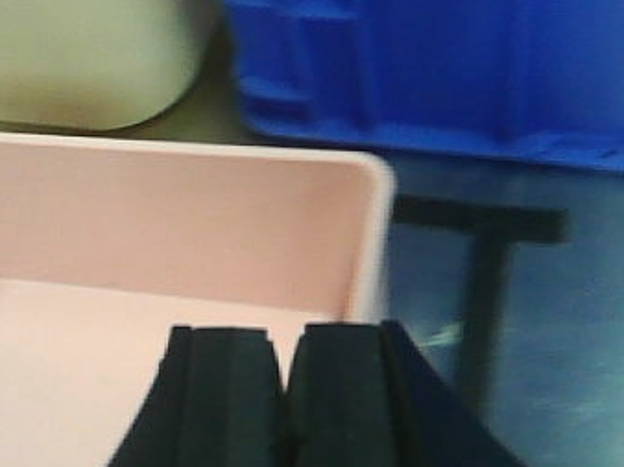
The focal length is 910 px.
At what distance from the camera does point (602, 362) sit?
36.0 centimetres

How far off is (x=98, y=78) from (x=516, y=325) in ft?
0.719

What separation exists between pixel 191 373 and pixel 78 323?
308 mm

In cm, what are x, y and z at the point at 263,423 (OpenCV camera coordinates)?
(-0.5, 1.9, 9.3)

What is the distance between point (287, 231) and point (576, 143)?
5.90 inches

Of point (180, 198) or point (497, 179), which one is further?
point (497, 179)

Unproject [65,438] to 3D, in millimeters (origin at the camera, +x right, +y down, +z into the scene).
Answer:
(-97, 80, 368)

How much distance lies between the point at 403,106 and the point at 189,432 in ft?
1.110

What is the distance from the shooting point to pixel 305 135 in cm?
44.0

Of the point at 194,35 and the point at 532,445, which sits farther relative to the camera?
the point at 194,35

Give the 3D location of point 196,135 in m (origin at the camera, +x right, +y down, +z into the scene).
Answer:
(-0.059, -0.050, 0.461)

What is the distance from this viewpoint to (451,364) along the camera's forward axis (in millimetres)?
370

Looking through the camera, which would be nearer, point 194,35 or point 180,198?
point 180,198

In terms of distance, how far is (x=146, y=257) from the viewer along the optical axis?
0.375 metres

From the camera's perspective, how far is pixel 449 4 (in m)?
0.354

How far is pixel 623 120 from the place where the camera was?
393 mm

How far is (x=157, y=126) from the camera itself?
468 mm

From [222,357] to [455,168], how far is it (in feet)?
1.084

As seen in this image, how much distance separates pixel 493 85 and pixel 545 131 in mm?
38

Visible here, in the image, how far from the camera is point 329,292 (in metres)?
0.367

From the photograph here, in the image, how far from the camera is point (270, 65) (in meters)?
0.415
